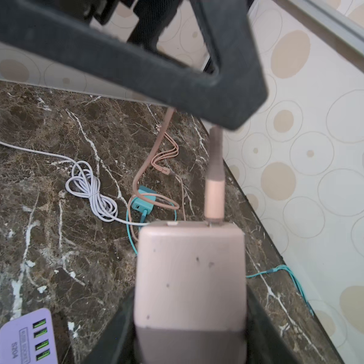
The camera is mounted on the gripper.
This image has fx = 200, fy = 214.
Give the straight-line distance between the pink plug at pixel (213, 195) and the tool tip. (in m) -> 0.048
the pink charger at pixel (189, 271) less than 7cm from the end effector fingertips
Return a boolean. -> True
